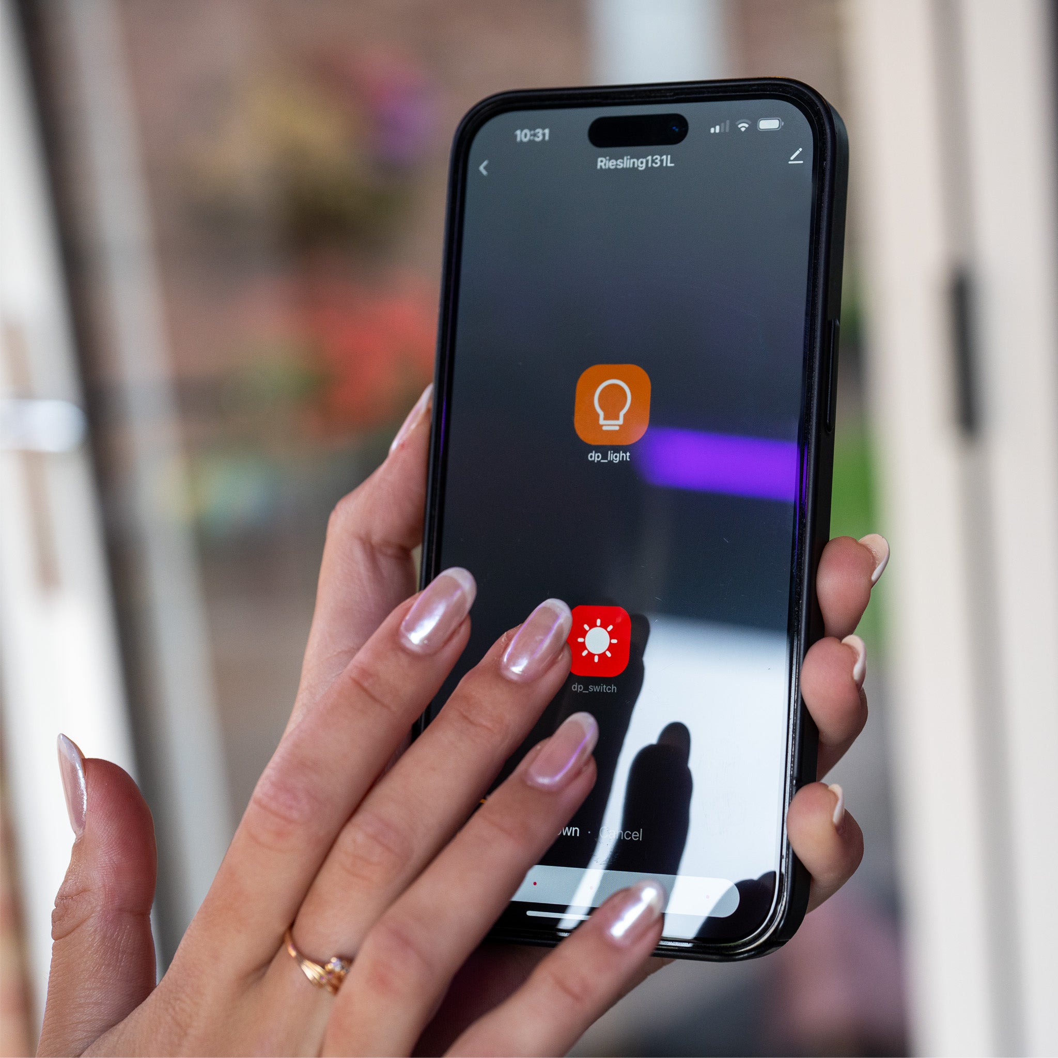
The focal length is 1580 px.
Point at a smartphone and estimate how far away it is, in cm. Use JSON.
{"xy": [651, 467], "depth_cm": 30.2}
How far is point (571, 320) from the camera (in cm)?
31.1
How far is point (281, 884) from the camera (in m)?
0.266
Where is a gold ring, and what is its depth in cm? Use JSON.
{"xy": [319, 971], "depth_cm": 26.5}
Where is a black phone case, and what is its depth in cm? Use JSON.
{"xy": [809, 428], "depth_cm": 29.3}
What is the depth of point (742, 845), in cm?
28.9
